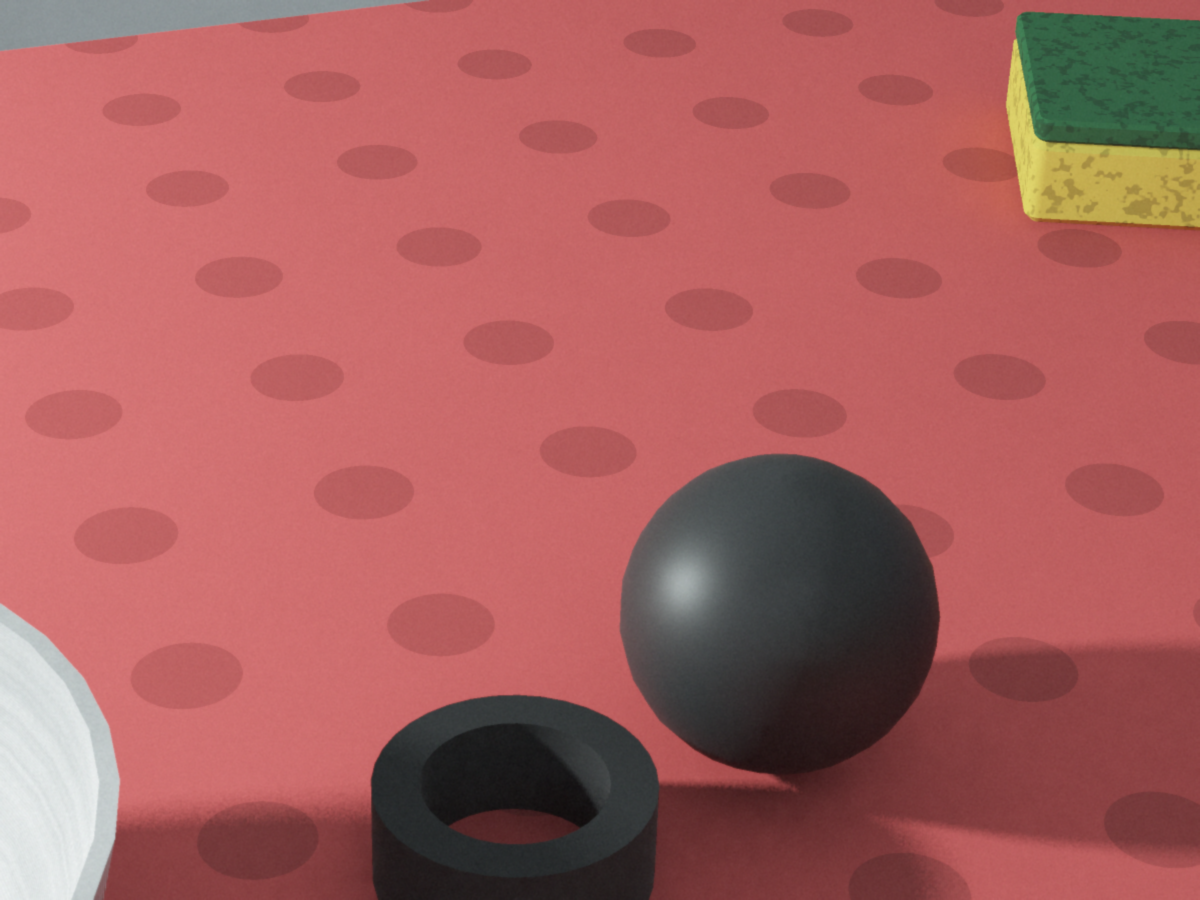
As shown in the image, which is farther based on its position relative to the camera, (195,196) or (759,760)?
(195,196)

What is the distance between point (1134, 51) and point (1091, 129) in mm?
50

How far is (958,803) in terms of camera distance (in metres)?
0.472

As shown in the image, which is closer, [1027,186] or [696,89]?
[1027,186]

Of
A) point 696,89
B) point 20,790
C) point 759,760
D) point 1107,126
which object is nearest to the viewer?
point 20,790

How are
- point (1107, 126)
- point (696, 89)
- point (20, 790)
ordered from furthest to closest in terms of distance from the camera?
point (696, 89)
point (1107, 126)
point (20, 790)

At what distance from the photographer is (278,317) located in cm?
61.5

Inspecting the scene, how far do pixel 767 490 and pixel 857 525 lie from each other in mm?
16

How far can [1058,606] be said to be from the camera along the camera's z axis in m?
0.525

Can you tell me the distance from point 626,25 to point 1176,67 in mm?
167

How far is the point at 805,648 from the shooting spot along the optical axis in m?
0.443

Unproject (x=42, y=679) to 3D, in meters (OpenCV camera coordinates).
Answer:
(-0.087, 0.036, 0.413)

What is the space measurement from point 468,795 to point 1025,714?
0.108m

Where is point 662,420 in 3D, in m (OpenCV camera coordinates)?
(0.014, -0.006, 0.581)

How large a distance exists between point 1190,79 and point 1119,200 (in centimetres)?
4.1

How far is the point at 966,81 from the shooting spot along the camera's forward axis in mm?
743

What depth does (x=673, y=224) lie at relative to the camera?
2.173 feet

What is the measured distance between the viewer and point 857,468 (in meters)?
0.567

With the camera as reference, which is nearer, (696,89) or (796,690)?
(796,690)

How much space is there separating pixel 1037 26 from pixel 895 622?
0.300 meters

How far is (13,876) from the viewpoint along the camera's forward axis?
413 millimetres

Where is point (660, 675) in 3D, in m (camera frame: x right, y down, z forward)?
(0.010, 0.039, 0.455)

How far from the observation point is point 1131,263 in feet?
2.139
